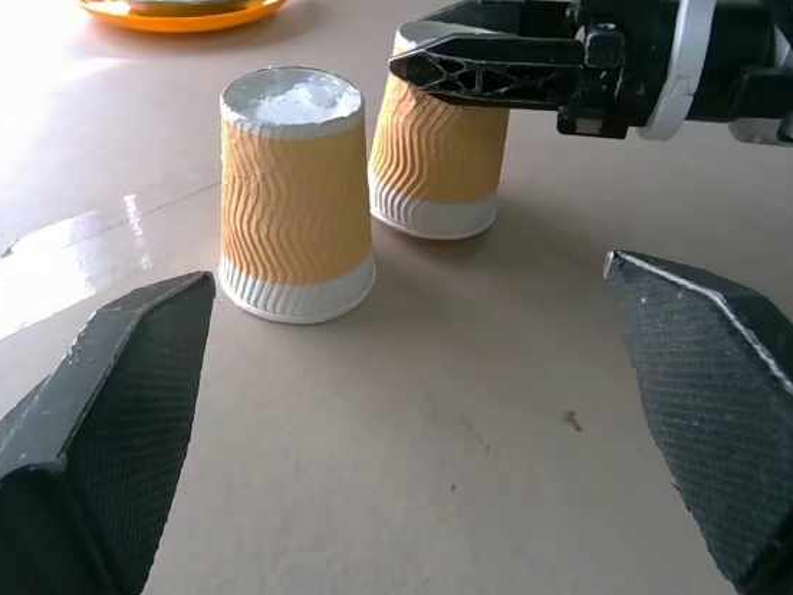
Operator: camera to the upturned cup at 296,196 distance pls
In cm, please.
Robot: 22.0
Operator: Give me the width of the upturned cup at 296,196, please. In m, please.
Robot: 0.061
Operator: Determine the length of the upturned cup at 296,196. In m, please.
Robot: 0.110
